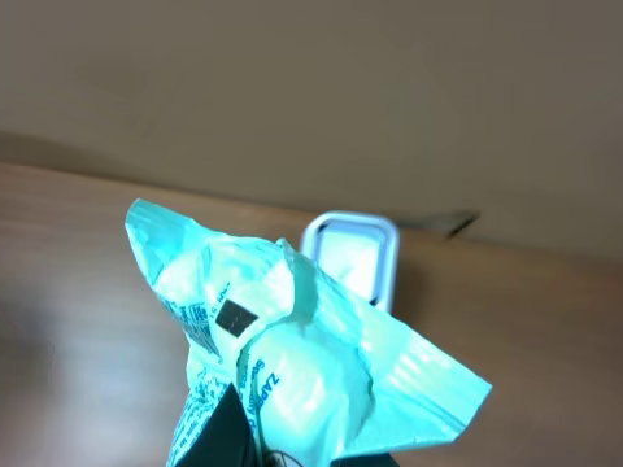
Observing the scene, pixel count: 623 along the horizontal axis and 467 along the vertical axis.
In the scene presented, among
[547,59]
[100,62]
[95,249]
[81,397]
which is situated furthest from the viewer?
[95,249]

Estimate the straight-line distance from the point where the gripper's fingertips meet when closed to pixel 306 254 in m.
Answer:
0.33

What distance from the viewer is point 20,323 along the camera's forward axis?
0.49 meters

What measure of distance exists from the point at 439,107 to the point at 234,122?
0.20 metres

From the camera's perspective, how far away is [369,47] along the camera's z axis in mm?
326

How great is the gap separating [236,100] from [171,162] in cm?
15.8

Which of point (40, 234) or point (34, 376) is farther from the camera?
point (40, 234)

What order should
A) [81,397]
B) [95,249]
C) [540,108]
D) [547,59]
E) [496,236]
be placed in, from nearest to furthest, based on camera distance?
[547,59] < [540,108] < [81,397] < [496,236] < [95,249]

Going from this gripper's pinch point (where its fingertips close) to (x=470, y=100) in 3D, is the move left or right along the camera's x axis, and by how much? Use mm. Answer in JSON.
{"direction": "right", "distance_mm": 133}

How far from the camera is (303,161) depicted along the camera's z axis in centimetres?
46.4

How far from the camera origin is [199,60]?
0.37 m

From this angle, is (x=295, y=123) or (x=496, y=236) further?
(x=496, y=236)

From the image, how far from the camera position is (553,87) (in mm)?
317

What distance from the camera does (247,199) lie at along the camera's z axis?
0.55 meters

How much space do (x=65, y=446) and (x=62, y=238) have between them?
0.26m

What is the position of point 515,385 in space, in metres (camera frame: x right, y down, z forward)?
(0.202, 0.151, 0.425)

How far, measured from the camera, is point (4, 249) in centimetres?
54.2

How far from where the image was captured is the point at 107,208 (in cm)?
56.7

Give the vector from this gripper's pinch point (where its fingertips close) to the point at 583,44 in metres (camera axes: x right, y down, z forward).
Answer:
(0.185, -0.160, 0.190)

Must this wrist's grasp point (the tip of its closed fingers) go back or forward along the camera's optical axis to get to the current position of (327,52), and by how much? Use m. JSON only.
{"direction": "forward", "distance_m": 0.244}

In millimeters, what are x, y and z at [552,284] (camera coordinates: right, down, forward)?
(266, 57, 476)

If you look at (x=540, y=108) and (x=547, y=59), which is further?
(x=540, y=108)

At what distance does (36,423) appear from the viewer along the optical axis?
0.43 metres

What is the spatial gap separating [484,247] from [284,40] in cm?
32.9

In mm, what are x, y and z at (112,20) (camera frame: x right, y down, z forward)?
(-174, -186, 356)

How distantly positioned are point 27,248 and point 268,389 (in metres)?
0.60

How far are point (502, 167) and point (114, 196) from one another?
487 millimetres
